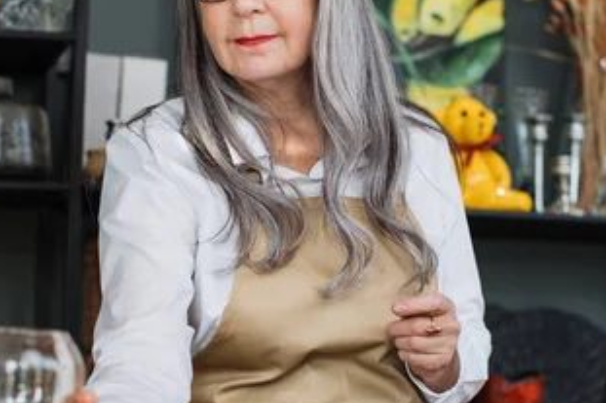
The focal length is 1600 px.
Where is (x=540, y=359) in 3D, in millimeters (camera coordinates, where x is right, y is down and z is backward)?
(591, 392, -3945)

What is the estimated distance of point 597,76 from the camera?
3.85 meters

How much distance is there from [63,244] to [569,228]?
4.07 ft

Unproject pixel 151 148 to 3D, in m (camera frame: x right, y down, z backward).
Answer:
(-0.20, -0.07, -2.06)

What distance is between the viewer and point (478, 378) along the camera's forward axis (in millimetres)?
2165

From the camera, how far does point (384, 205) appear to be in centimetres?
217

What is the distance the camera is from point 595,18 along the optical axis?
152 inches

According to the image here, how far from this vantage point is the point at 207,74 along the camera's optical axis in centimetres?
220

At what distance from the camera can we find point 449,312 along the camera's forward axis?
191 cm

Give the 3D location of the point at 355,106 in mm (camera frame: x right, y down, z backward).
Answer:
(73, -132, -2210)

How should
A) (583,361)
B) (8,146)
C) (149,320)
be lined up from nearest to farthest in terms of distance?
1. (149,320)
2. (8,146)
3. (583,361)

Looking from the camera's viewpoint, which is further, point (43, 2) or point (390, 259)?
point (43, 2)

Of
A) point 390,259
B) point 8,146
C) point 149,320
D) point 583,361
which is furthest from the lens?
point 583,361

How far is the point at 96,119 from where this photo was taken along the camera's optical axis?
3.49 m

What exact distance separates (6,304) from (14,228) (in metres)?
0.17

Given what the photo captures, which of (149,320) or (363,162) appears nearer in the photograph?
(149,320)

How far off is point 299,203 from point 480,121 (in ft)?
4.98

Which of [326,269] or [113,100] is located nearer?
[326,269]

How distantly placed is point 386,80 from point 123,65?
4.40ft

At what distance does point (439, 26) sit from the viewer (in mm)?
3932

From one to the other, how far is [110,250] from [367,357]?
0.37 meters

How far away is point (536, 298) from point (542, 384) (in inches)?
12.5

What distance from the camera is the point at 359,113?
7.26 feet
